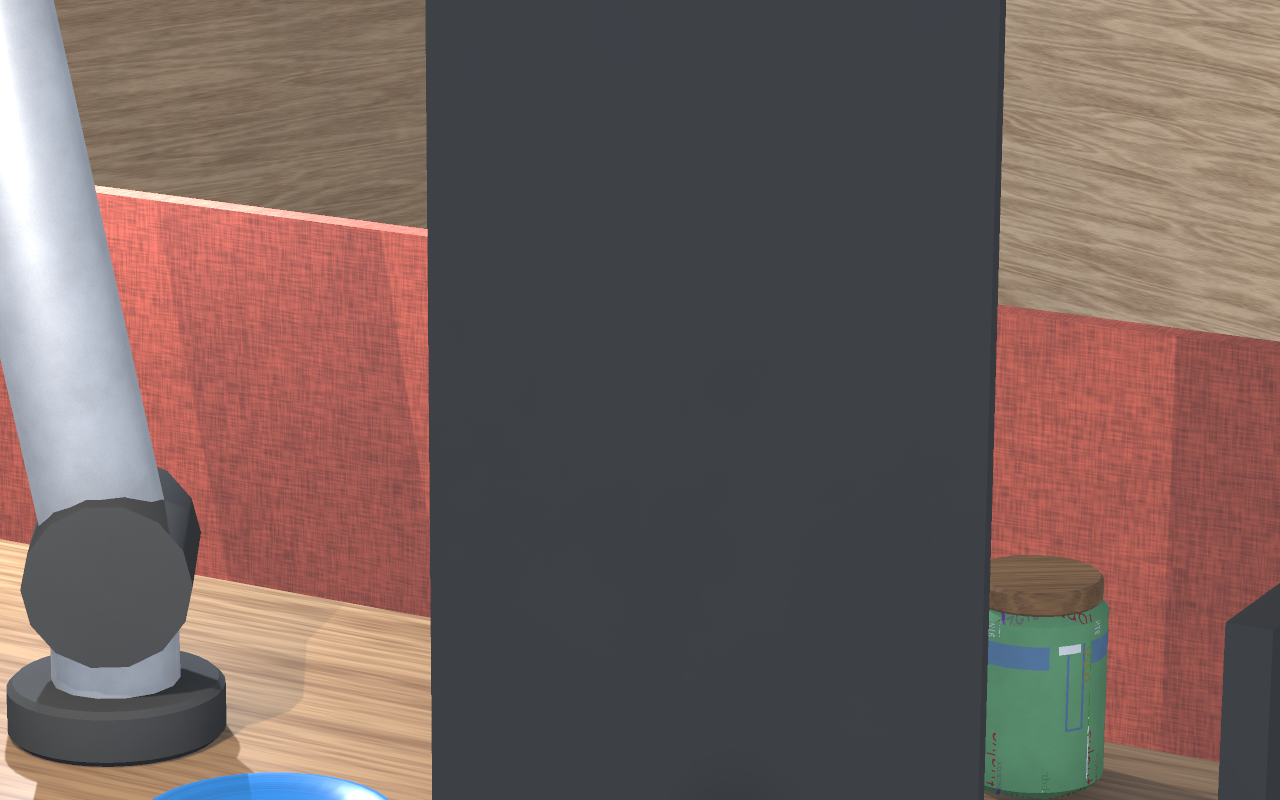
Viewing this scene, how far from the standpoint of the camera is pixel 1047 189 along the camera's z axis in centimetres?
612.6

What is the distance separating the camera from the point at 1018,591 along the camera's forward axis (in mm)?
2455

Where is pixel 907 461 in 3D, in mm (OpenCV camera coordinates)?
(134, 31, 2098)

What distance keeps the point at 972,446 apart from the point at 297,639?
2.596ft

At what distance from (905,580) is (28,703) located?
66.8 cm

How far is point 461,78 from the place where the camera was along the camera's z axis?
205.2 cm

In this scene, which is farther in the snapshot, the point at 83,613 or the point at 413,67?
the point at 413,67

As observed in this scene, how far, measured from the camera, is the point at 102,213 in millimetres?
3118

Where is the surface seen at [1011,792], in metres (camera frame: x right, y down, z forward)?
(0.220, 0.232, 2.483)

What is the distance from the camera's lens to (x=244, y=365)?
3086mm

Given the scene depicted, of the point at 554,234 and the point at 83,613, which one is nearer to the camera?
the point at 554,234

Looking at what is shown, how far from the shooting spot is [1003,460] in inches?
110.04

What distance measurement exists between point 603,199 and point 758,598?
0.721ft

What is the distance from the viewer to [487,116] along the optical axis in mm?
2057

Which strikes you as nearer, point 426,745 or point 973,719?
point 973,719

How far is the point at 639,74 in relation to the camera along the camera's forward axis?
2.050 metres

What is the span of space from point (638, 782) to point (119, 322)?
1.772 ft
